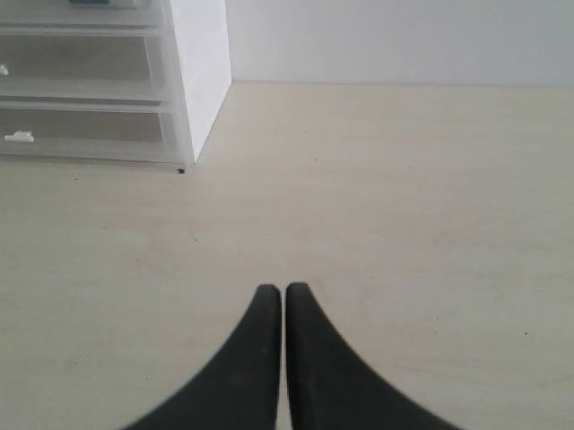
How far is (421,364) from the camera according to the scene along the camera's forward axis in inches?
11.39

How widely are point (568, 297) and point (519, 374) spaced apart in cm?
8.8

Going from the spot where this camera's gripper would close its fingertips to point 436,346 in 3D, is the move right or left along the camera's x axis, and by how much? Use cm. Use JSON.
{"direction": "right", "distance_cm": 10.2}

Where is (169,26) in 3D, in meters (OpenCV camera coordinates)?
(-0.104, -0.153, 0.400)

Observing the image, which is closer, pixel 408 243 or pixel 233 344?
pixel 233 344

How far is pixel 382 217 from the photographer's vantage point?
1.346ft

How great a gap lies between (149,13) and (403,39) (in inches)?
14.37

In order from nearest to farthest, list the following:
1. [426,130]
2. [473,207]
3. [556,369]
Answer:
1. [556,369]
2. [473,207]
3. [426,130]

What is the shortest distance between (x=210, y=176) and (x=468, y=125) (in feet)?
1.073

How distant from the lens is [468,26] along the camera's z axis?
1.962 feet

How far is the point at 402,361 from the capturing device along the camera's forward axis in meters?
0.291

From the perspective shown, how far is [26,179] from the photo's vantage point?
0.465 meters

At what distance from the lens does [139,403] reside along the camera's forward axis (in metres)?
0.269

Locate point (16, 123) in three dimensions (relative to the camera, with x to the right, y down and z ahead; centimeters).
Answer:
(-27.9, -7.6, 46.2)

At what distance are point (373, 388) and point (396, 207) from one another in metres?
0.364

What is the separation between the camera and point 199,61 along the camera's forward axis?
0.488 metres

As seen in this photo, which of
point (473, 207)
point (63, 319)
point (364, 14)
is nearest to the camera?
point (63, 319)

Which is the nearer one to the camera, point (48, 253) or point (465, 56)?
point (48, 253)

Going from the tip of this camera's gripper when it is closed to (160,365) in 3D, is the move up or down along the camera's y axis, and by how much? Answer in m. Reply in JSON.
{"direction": "down", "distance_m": 0.079}

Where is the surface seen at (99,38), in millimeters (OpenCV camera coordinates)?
(-171, -144, 408)

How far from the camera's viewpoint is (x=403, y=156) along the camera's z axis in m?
0.497

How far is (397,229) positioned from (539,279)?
0.375 ft

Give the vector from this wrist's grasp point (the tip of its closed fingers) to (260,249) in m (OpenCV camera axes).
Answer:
(-0.021, 0.013, 0.256)

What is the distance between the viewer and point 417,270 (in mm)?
356

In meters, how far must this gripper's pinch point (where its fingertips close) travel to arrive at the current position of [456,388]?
0.207

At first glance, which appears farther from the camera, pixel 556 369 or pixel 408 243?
pixel 408 243

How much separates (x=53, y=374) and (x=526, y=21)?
2.143ft
